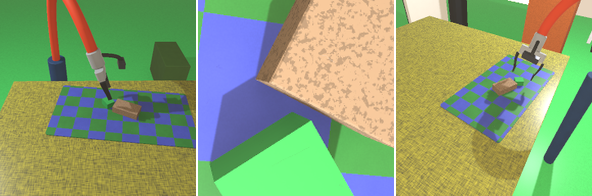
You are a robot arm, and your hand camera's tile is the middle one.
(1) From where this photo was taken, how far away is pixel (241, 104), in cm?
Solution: 16.1 centimeters
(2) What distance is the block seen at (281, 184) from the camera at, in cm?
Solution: 14.2 centimeters
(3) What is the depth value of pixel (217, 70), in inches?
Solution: 6.2 inches
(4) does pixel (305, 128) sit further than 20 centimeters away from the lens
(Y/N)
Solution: N
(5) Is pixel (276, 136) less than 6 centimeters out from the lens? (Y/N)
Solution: N
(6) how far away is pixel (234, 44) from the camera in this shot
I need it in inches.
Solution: 6.2 inches
